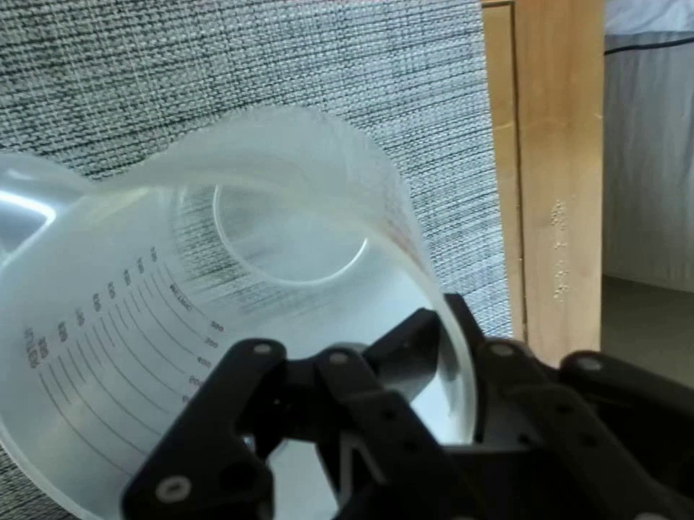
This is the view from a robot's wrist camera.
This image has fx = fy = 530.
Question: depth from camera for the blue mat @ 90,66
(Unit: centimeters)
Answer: ~20.1 cm

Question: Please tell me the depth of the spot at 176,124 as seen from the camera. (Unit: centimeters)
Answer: ~22.1 cm

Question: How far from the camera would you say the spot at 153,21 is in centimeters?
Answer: ~20.8 cm

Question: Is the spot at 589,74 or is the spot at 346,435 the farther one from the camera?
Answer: the spot at 589,74

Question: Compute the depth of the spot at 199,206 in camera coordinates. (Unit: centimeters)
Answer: ~22.9 cm

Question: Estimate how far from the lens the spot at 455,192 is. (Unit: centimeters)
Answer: ~30.8 cm

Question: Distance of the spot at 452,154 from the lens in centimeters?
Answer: ~30.0 cm

